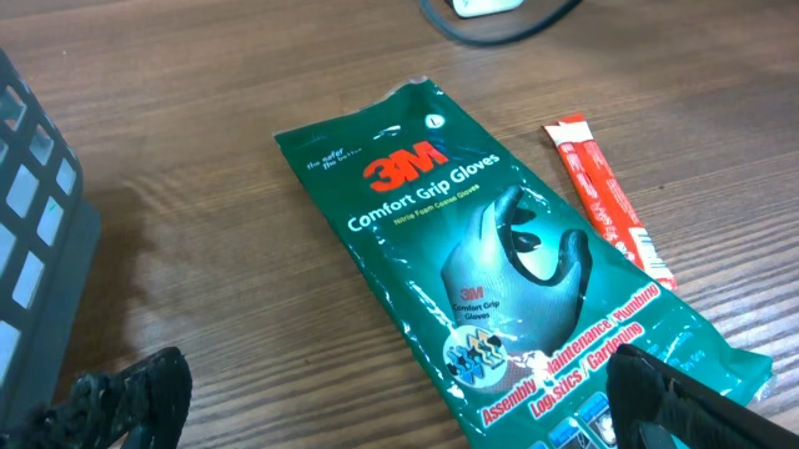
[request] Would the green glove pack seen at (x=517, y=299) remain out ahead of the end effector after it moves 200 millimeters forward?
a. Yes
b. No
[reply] b
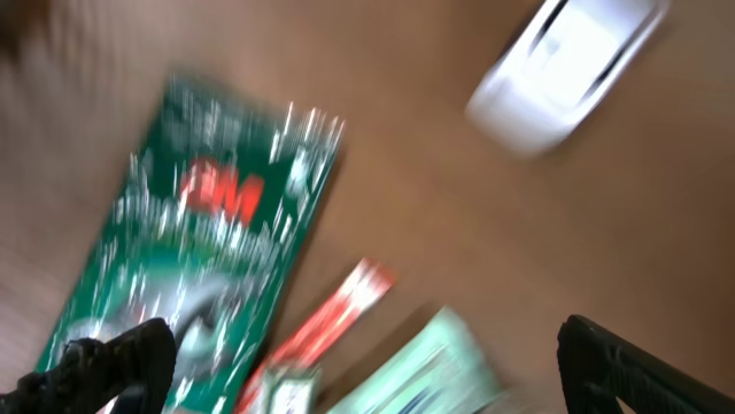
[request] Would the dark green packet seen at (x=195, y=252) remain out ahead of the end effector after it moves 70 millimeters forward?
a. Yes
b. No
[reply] a
